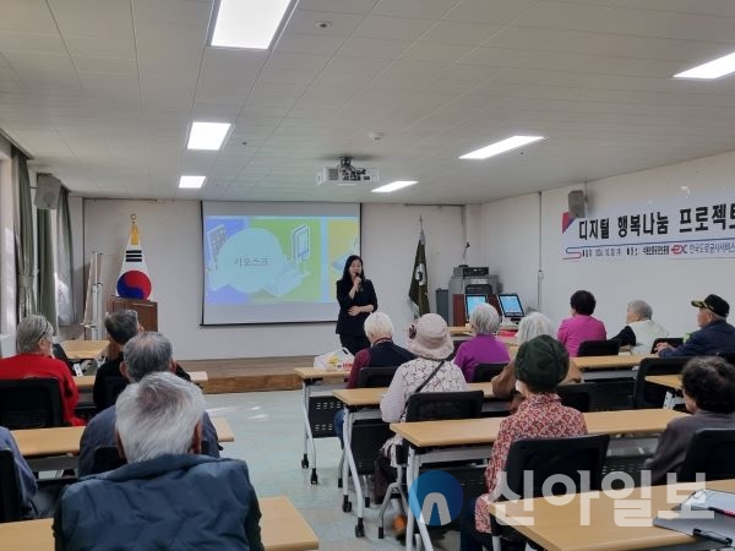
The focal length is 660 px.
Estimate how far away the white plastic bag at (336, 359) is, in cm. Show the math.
Edge pixels: (314, 359), (353, 359)
Actual size: about 30.0 cm
Size in pixels = 353 - 314 = 39 px
Depth = focal length * actual size / size in pixels = 660 * 30.0 / 39 = 507.7 cm
